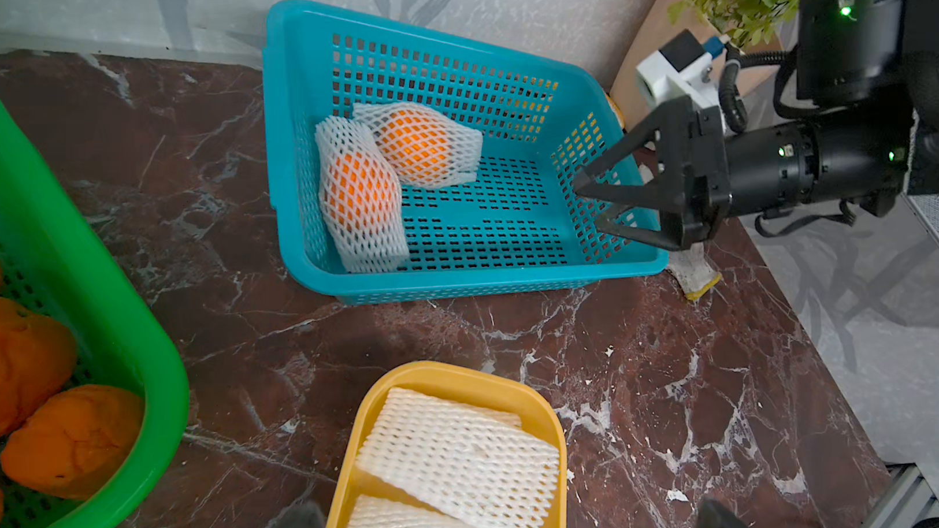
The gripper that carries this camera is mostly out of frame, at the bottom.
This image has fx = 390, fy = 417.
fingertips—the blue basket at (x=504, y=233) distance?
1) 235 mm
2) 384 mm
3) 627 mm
2
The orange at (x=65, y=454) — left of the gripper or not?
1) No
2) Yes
2
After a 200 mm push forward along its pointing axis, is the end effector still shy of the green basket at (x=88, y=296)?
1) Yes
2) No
2
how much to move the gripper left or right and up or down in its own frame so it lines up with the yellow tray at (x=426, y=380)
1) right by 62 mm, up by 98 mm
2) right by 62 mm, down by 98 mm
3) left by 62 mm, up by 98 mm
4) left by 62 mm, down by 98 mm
4
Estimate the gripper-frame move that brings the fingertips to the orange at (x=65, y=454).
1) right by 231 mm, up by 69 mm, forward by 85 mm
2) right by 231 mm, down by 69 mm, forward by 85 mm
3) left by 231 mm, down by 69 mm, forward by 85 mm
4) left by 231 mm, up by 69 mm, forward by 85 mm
3
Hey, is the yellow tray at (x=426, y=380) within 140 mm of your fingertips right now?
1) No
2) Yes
1
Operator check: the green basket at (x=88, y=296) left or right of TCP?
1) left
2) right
1
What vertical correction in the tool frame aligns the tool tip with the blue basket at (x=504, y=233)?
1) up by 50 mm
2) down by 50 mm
2
